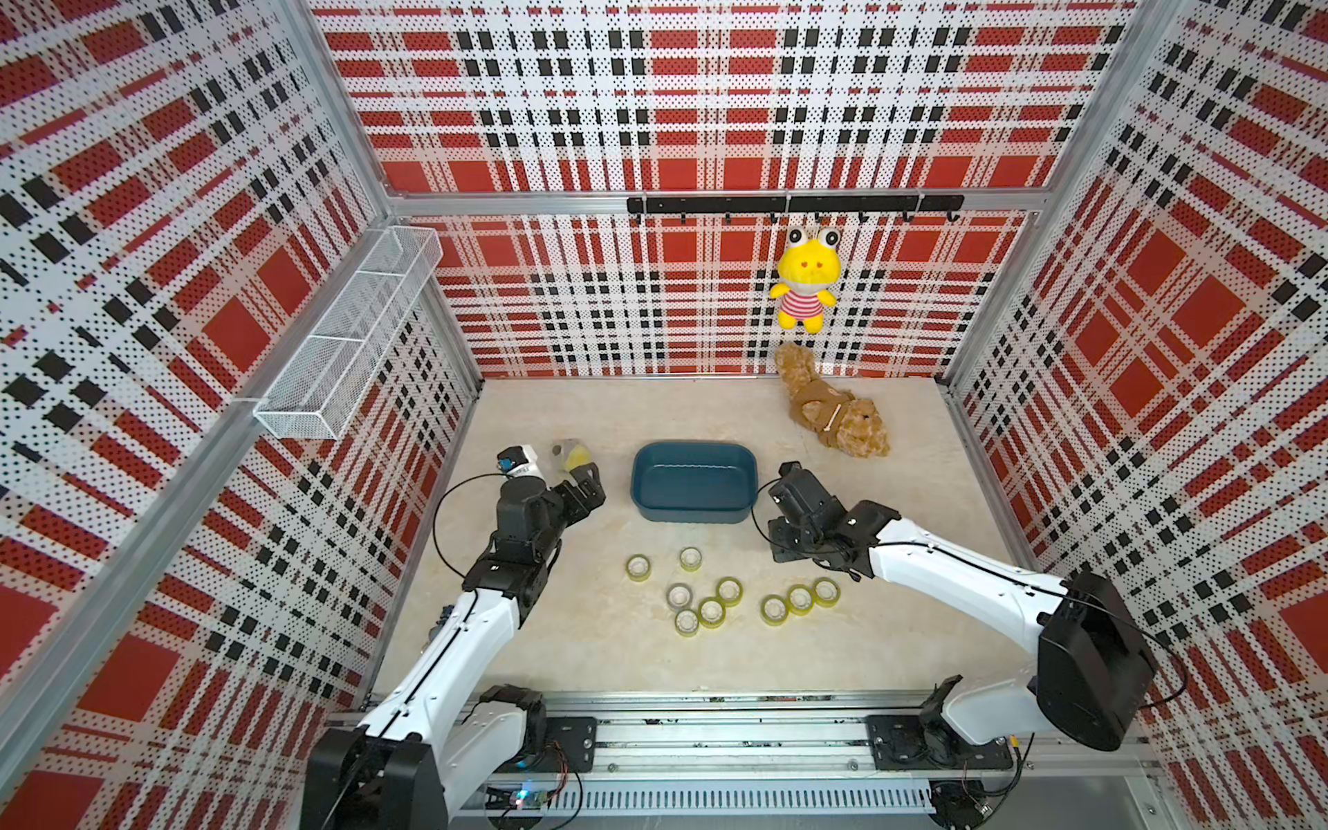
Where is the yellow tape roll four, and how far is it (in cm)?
(729, 591), 90.4 cm
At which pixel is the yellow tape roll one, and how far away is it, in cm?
(638, 568), 92.4 cm
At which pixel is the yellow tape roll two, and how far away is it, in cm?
(690, 559), 93.9 cm
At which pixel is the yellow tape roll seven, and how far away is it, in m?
(775, 611), 0.877 m
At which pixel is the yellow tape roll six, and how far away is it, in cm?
(712, 611), 87.9 cm
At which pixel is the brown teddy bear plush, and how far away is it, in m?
(846, 423), 1.037 m
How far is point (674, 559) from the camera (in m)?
0.94
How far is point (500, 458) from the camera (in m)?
0.73
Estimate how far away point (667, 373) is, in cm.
129.2
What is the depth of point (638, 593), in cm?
90.2
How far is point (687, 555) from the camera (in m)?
0.94
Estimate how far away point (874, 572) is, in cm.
58.6
